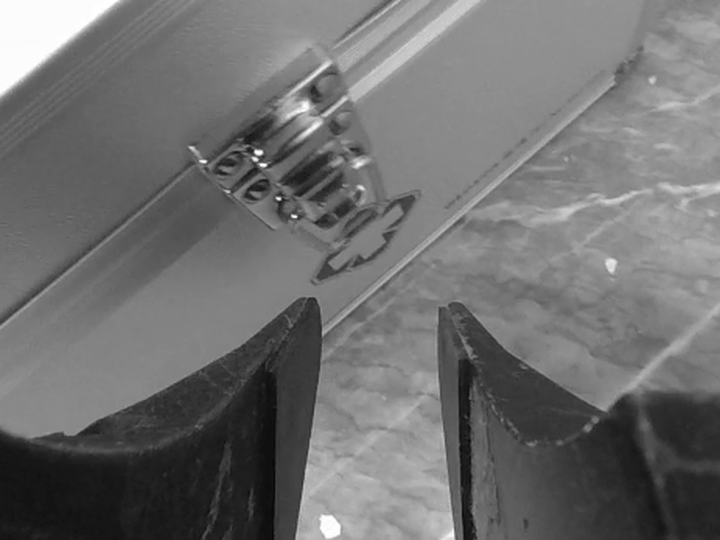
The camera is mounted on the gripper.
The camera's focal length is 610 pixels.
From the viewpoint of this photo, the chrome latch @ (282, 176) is 4.4 inches away.
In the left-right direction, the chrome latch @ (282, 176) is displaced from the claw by 0.7 inches to the left.
